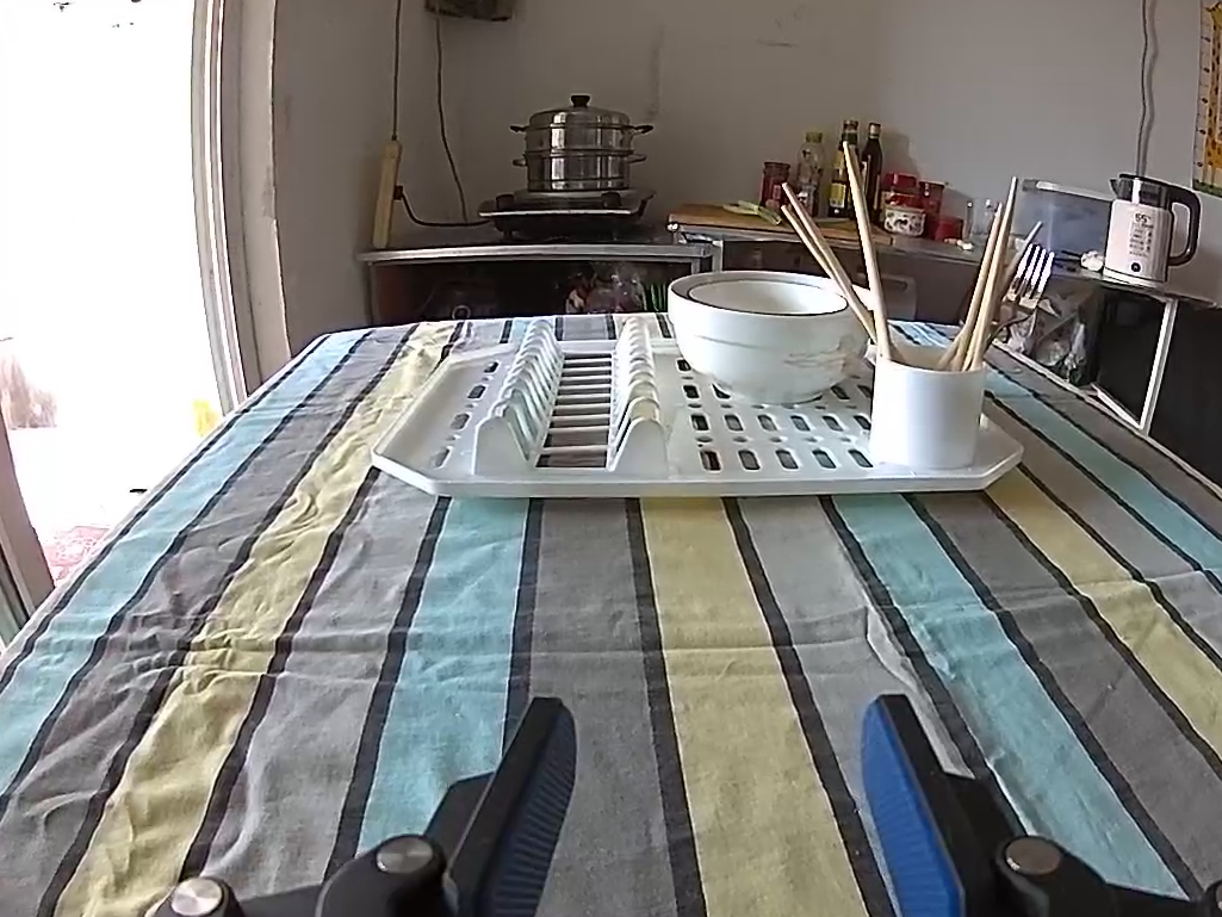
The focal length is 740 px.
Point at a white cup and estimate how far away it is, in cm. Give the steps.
Pixel: (926, 411)
Edge pixels: (873, 401), (981, 415)
Size in the image = √((981 - 873)² + (415 - 401)²) = 109 px
True size ≈ 6.5 cm
Distance = focal length × true size / size in the image = 740 × 6.5 / 109 = 44.1 cm
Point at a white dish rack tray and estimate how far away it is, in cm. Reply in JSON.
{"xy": [535, 417], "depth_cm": 45.0}
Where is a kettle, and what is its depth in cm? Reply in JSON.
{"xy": [1139, 251], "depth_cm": 128.2}
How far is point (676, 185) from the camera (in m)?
1.697
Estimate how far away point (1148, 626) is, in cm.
30.7
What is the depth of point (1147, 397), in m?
1.439
